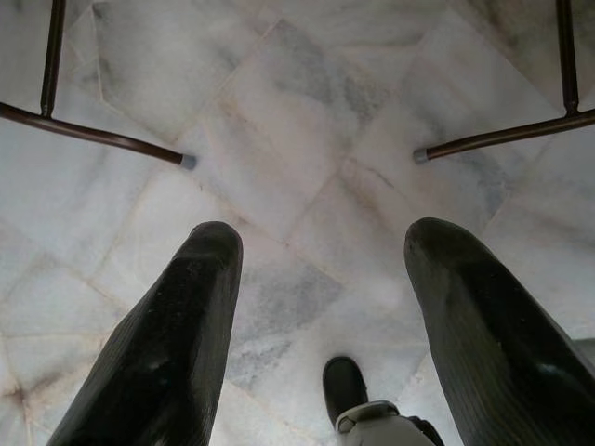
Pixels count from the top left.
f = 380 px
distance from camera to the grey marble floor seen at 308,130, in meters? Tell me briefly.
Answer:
Close to 0.717 meters.
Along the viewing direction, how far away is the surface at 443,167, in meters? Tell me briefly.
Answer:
Around 0.703 meters.
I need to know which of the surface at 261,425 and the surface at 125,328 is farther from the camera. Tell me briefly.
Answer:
The surface at 261,425 is further.
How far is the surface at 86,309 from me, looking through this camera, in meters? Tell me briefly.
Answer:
The depth is 0.678 meters.
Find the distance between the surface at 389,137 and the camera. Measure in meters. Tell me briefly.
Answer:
Depth: 0.714 meters.
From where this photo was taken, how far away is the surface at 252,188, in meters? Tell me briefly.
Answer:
Around 0.701 meters.
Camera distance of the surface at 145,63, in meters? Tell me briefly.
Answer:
The depth is 0.755 meters.
